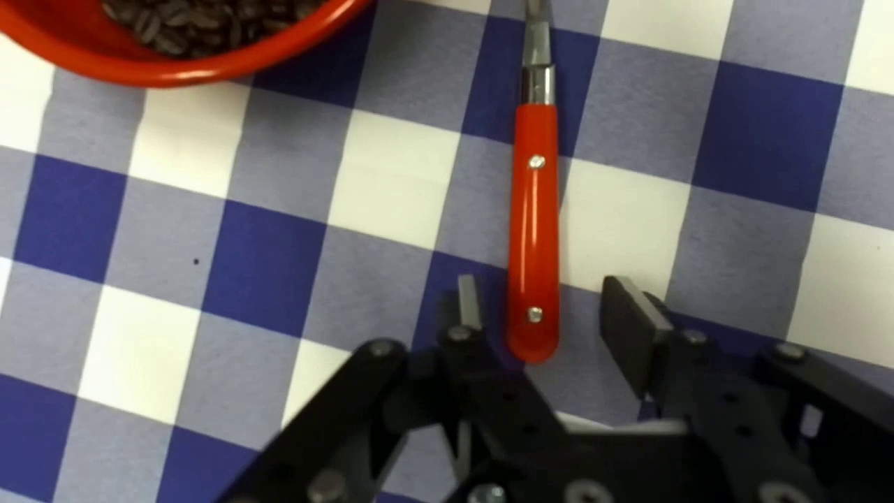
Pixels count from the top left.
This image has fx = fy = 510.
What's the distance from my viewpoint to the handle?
16.8 cm.
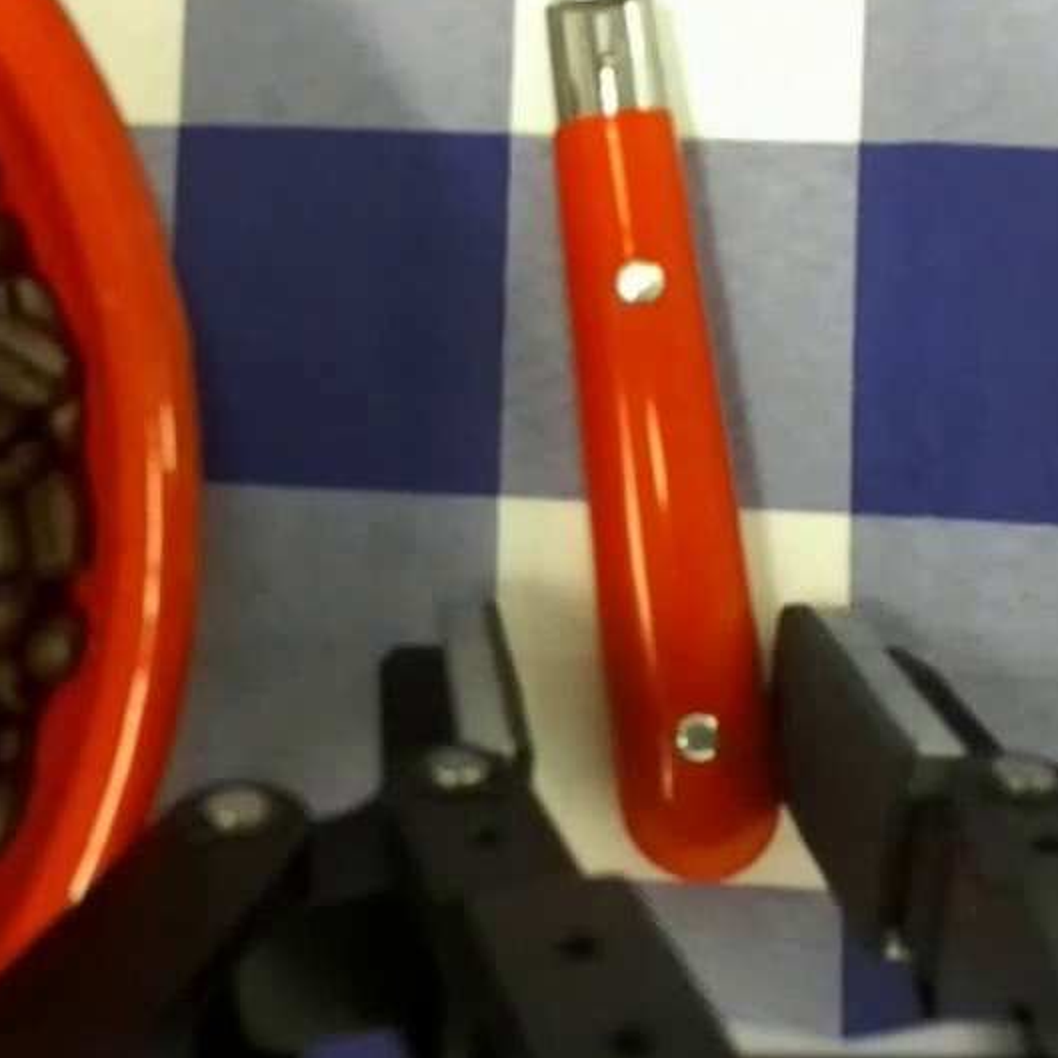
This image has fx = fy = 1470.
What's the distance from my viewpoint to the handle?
15.9 cm.
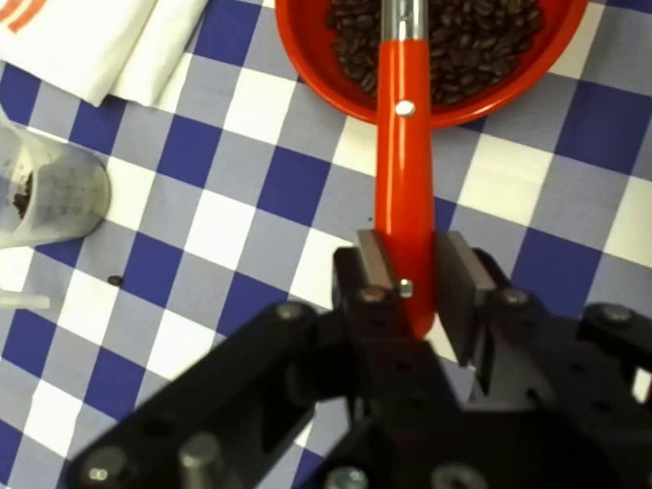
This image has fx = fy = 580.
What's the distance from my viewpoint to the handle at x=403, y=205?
17.0 cm.
